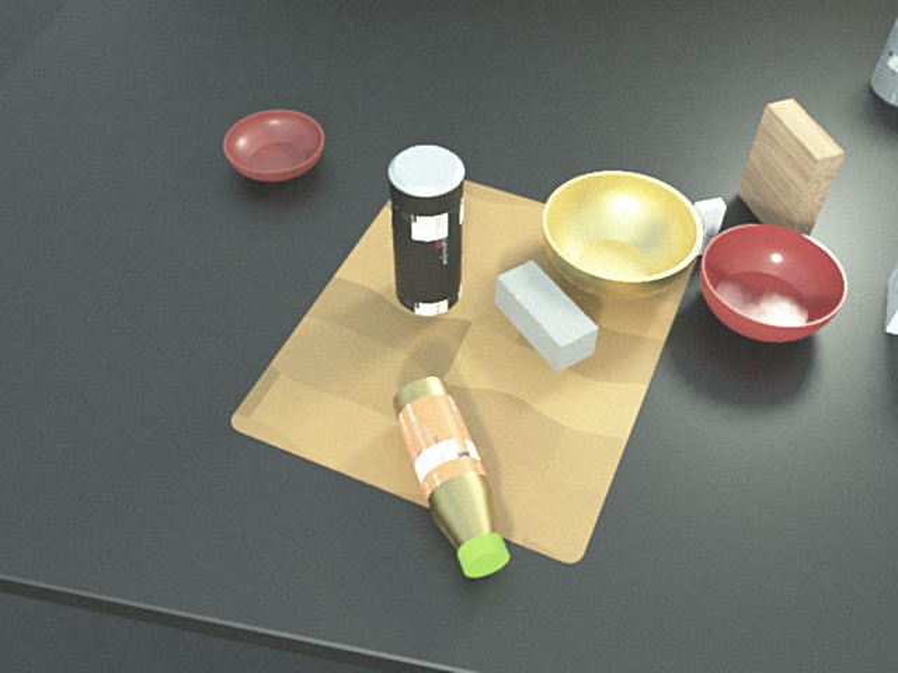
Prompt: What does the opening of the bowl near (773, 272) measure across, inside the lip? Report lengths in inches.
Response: 4.2

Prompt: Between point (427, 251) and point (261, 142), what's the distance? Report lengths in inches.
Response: 10.9

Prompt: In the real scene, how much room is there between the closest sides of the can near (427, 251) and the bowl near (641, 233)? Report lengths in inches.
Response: 2.7

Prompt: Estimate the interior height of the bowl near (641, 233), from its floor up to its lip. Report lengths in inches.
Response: 1.8

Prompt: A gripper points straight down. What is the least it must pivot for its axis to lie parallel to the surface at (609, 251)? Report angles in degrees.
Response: 90

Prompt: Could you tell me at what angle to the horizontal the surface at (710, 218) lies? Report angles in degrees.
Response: 90

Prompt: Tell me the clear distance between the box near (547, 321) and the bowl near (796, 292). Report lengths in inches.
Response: 3.6

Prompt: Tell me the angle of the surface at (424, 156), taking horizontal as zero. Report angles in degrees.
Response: 0

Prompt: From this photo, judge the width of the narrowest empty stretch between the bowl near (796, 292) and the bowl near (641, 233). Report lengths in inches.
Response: 0.2

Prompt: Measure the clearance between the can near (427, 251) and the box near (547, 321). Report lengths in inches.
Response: 1.1

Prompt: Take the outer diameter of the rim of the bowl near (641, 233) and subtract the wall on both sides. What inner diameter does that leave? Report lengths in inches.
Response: 4.7

